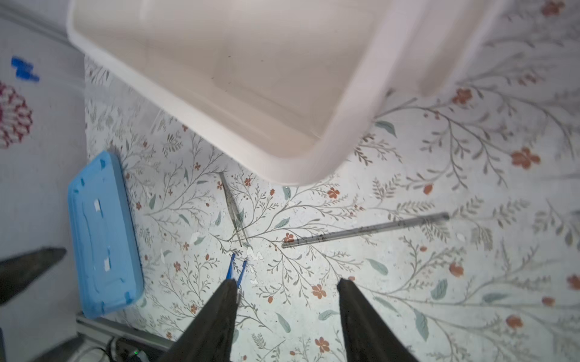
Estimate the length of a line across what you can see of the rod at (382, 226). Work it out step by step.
Real span ≈ 20.0 cm
Edge pixels: (281, 245), (449, 215)
Span in the image = √((449 − 281)² + (245 − 215)²) = 171 px
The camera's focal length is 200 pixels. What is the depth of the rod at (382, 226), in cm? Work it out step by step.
Distance = focal length × real span / span in the image = 200 × 20.0 / 171 = 23.4 cm
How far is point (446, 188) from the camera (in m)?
0.211
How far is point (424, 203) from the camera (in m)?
0.219
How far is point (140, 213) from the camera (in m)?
0.439
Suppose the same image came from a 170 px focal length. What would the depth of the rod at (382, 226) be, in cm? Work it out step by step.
Distance = focal length × real span / span in the image = 170 × 20.0 / 171 = 19.9 cm
